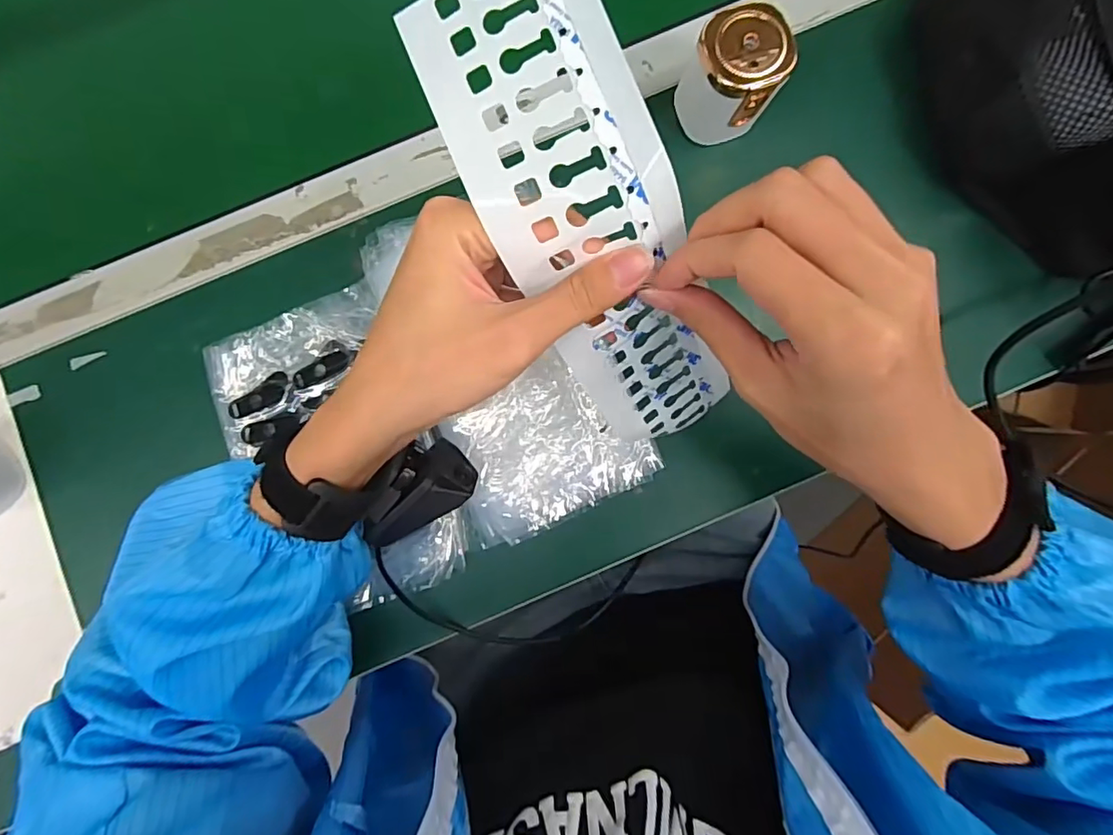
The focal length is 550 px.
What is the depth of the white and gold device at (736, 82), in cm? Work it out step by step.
Edges: (781, 12), (685, 137)
True size: about 10.4 cm
Apparent size = sqrt((781 - 685)^2 + (137 - 12)^2) = 158 px
Depth = focal length * true size / apparent size = 550 * 10.4 / 158 = 36.2 cm
